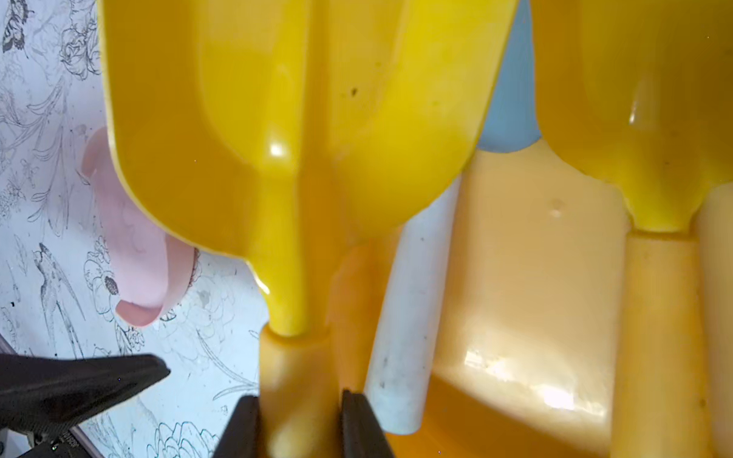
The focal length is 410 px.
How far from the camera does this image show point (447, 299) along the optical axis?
0.19 metres

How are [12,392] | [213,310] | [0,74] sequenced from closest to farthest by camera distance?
[12,392] → [213,310] → [0,74]

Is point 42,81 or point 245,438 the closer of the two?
point 245,438

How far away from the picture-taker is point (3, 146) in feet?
1.37

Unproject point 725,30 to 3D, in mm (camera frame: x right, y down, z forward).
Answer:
(100, -54, 129)

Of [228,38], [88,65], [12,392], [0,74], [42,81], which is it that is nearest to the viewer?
[228,38]

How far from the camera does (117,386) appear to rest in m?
0.15

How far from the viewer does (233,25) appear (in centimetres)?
5.9

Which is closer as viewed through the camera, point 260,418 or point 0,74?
point 260,418

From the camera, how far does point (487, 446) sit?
198 mm

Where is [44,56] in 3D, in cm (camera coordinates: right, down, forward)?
(-31.2, -15.5, 33.9)

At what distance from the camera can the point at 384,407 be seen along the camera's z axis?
0.17m

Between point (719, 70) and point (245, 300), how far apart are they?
0.24 metres

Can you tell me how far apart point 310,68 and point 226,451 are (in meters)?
0.07

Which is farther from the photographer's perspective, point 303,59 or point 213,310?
point 213,310

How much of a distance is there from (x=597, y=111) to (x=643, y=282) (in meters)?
0.05

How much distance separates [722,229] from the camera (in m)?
0.15

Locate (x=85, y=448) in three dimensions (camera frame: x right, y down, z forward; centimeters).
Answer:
(-30.9, 22.3, 42.6)

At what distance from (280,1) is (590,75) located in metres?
0.12

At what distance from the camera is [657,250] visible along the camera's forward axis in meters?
0.14

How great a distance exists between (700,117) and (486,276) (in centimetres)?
8.4

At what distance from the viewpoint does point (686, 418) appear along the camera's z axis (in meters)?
0.14

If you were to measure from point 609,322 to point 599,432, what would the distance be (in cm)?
4.1
